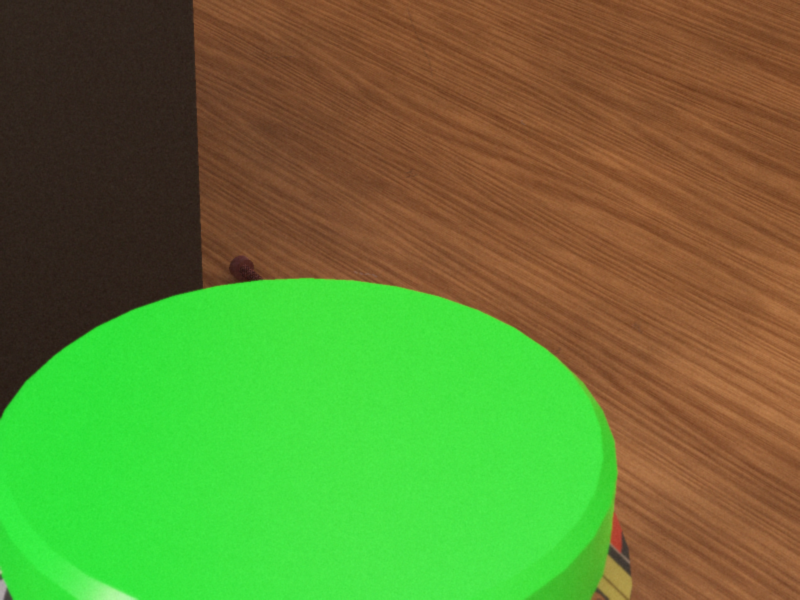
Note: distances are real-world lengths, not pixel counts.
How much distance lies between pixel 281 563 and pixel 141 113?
0.154 m

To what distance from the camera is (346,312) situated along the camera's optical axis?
0.259m

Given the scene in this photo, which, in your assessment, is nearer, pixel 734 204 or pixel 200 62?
pixel 734 204

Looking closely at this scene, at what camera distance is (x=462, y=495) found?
0.223 metres

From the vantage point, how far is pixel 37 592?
21.4 cm

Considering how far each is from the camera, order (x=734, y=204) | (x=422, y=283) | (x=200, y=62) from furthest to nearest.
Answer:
(x=200, y=62)
(x=734, y=204)
(x=422, y=283)

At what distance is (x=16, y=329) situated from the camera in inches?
13.20

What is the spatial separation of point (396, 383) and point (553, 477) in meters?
0.028

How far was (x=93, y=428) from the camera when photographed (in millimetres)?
233

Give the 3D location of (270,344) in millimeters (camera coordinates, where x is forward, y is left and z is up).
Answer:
(251, 18, -6)

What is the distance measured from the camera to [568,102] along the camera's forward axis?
551mm

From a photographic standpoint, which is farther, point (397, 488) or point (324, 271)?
point (324, 271)

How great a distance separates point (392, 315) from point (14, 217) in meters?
0.097

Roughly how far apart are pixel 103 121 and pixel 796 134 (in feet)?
0.866

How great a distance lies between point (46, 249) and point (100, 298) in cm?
2.1

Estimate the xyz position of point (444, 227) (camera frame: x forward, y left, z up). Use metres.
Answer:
(0.481, -0.012, 0.019)

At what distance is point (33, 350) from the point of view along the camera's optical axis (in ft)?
1.119

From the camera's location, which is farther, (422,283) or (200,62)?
(200,62)

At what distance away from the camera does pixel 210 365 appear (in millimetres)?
246

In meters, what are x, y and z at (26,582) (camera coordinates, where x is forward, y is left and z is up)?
(0.216, 0.045, -0.034)

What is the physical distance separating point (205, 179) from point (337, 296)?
245 mm

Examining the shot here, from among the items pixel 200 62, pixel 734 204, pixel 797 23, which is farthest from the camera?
pixel 797 23

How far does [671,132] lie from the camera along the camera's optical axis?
0.535m
